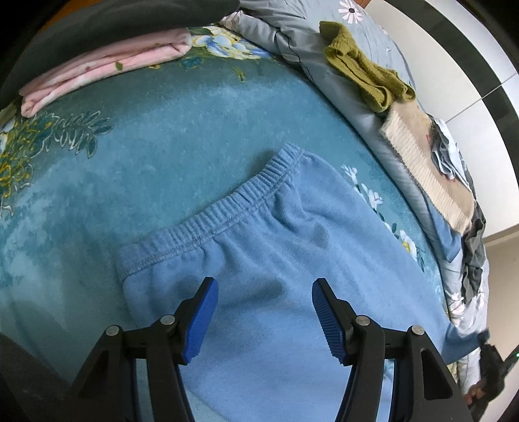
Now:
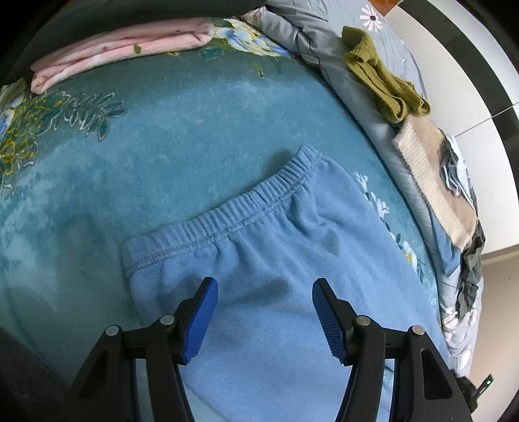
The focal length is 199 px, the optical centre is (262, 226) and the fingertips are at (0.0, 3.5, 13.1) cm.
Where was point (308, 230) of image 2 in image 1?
[294, 226]
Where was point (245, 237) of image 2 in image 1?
[230, 238]
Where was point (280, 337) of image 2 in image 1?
[273, 334]
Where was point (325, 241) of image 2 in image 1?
[314, 236]
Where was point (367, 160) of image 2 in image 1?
[355, 152]
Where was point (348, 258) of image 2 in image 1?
[338, 251]
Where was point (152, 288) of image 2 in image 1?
[144, 293]
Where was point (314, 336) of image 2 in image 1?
[308, 332]
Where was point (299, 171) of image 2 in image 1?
[281, 169]
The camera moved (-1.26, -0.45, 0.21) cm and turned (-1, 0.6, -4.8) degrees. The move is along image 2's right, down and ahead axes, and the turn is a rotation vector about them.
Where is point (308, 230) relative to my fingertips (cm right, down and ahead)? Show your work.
In image 1: (294, 226)
Lens distortion: small
With the camera's turn undone = (294, 226) rotated by (1, -0.6, 4.8) degrees = (292, 225)
Parallax in x = 292 − 308 = -16 px
Pixels from centre = 292 − 262 = 30 px
Depth = (focal length × move right − pixels from centre × move ahead) / parallax = (199 × (-1.26) − 30 × 0.21) / (-16) = (-250.74 − 6.3) / (-16) = -257.04 / (-16) = 16.1 cm
Right of the camera = (x − centre x) × depth / focal length = (308 − 262) × 16.1 / 199 = 3.7 cm
Down from the camera = (y − centre y) × depth / focal length = (230 − 226) × 16.1 / 199 = 0.3 cm
From the fingertips = (right, down, depth) − fingertips = (3.7, 0.3, 16.1) − (0.0, 3.5, 13.1) = (3.7, -3.2, 3.0) cm
Between the fingers? no
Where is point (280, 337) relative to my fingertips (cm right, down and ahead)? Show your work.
In image 1: (273, 334)
Lens distortion: significant, but it mostly cancels in the depth
With the camera's turn undone = (273, 334) rotated by (1, -0.6, 4.8) degrees = (262, 330)
Parallax in x = 262 − 280 = -18 px
Pixels from centre = 262 − 262 = 0 px
Depth = (focal length × move right − pixels from centre × move ahead) / parallax = (199 × (-1.26) − 0 × 0.21) / (-18) = (-250.74 − 0) / (-18) = -250.74 / (-18) = 13.9 cm
Right of the camera ≈ 1.3 cm
Down from the camera ≈ 8.7 cm
From the fingertips = (right, down, depth) − fingertips = (1.3, 8.7, 13.9) − (0.0, 3.5, 13.1) = (1.3, 5.2, 0.8) cm
Between the fingers? no
